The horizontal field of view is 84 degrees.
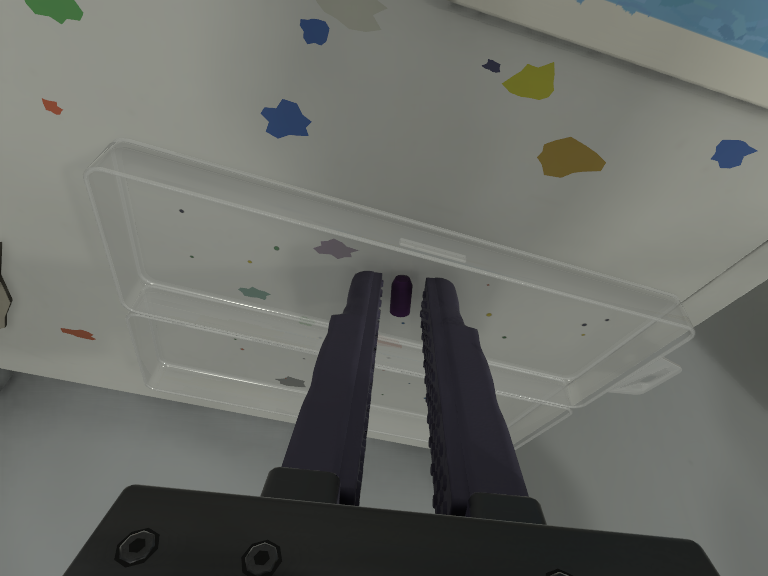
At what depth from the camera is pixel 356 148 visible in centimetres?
13.3

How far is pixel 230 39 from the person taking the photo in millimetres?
112

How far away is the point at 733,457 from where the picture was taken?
457mm

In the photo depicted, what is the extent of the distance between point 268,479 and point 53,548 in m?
0.29

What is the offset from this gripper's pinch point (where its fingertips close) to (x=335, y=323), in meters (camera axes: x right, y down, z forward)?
(-0.021, 0.008, -0.043)

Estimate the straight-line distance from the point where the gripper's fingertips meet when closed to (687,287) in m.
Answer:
0.11

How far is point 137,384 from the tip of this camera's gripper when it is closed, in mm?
206

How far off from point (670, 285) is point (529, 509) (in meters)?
0.14

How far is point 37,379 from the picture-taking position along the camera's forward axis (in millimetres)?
309

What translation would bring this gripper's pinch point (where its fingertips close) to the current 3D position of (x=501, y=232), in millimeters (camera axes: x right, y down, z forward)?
(36, -22, -13)

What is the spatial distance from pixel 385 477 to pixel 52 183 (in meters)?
0.29

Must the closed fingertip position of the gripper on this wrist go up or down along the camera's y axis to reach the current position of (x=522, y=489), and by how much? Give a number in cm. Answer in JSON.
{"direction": "down", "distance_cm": 3.4}

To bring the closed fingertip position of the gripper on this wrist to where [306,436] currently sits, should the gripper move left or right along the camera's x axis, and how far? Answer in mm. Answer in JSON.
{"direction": "left", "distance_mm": 22}

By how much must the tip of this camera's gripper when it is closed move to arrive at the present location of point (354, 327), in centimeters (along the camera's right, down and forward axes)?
(-1.6, 0.9, -4.5)

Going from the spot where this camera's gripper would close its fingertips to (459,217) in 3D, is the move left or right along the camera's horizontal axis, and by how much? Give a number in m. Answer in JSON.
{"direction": "right", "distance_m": 0.020}

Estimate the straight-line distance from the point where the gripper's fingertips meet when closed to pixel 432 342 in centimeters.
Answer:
4.7

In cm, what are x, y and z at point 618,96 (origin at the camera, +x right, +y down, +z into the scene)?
(6.4, -5.2, 11.5)

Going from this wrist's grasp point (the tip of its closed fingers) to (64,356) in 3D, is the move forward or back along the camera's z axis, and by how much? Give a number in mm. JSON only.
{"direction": "forward", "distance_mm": 84}

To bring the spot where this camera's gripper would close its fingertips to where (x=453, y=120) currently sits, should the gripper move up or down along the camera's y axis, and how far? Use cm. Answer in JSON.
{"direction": "up", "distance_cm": 5.1}

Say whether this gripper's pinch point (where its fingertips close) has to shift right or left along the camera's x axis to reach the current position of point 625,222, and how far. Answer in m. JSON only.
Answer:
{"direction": "right", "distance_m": 0.076}
